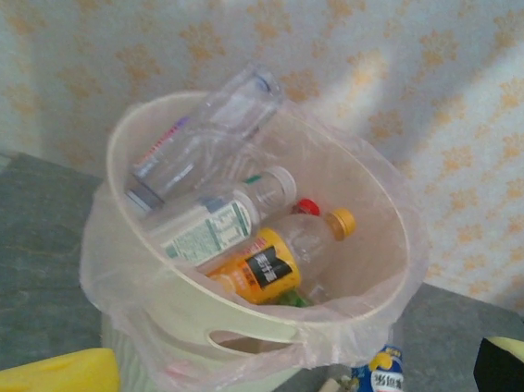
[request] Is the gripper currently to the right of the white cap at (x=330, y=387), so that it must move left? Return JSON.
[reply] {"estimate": false}
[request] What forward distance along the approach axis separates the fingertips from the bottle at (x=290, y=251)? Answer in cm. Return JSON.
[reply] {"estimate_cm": 20.2}
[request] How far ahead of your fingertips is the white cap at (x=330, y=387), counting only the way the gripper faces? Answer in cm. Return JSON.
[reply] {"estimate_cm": 28.0}
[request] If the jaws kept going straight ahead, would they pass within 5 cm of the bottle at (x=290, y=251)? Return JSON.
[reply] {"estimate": false}
